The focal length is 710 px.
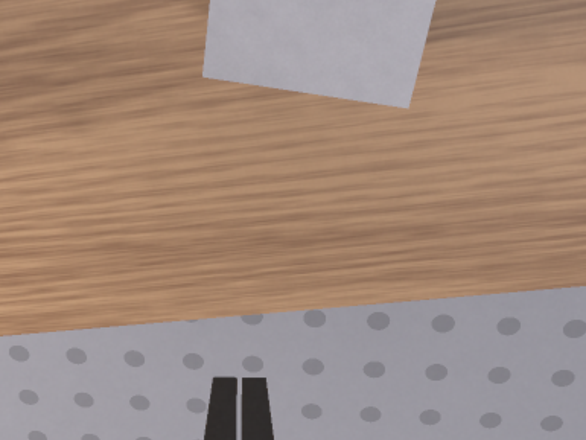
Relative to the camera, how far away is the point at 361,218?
0.26 m

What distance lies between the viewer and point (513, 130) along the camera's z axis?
24.1 cm

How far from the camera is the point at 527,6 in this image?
22.0 centimetres

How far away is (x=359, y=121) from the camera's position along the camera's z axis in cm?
24.1

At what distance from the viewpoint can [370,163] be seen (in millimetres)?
249

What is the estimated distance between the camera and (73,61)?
0.23 metres

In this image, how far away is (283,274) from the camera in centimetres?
27.4
